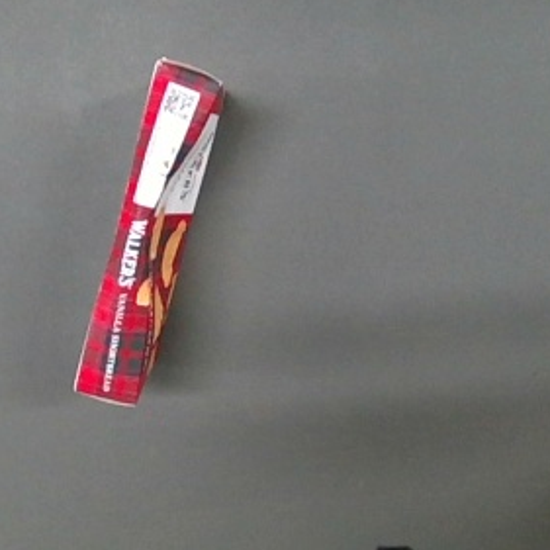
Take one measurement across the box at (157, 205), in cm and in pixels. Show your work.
Physical size ≈ 20.7 cm
Opposite edges: (108, 399), (192, 69)
Size in pixels = √((192 − 108)² + (399 − 69)²) = 341 px
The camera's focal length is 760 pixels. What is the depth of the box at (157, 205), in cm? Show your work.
Depth = focal length × physical size / size in pixels = 760 × 20.7 / 341 = 46.1 cm
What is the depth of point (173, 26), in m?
0.527
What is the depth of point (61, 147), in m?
0.548
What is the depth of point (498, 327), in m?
0.563
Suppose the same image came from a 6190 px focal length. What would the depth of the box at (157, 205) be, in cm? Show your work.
Depth = focal length × physical size / size in pixels = 6190 × 20.7 / 341 = 375.8 cm
